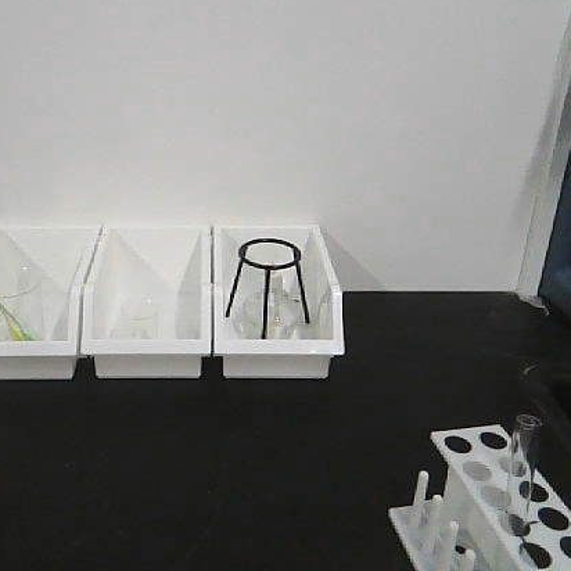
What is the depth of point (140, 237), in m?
0.988
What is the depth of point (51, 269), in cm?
100.5
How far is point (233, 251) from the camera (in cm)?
99.3
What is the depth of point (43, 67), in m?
0.894
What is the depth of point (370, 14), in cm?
87.4
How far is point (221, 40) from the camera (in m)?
0.883
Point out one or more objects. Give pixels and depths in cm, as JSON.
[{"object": "small clear glass beaker", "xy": [140, 311], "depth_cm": 97.2}, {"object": "clear beaker with yellow stick", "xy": [18, 302], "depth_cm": 99.4}, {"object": "clear glass flask", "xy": [283, 309], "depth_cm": 91.3}]
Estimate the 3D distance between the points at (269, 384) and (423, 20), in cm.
50.6
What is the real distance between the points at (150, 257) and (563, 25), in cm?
63.2
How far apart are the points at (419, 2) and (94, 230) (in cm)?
53.1
